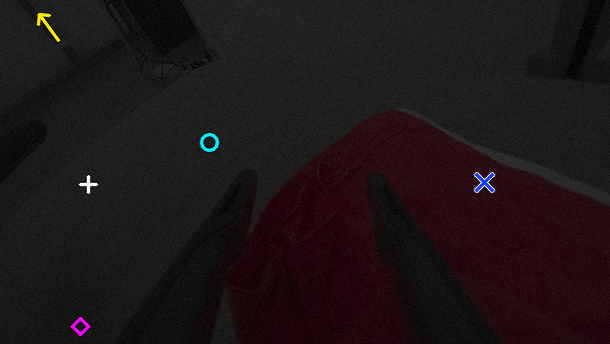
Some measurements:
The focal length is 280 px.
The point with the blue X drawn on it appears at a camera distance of 13.2 cm.
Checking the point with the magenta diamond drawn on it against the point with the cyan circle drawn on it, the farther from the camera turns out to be the point with the cyan circle drawn on it.
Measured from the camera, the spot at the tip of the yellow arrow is 191.3 cm away.
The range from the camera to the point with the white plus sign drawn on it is 33.8 cm.
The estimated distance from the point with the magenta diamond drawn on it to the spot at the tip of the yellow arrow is 270.6 cm.
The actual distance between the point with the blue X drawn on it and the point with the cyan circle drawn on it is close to 26.2 cm.
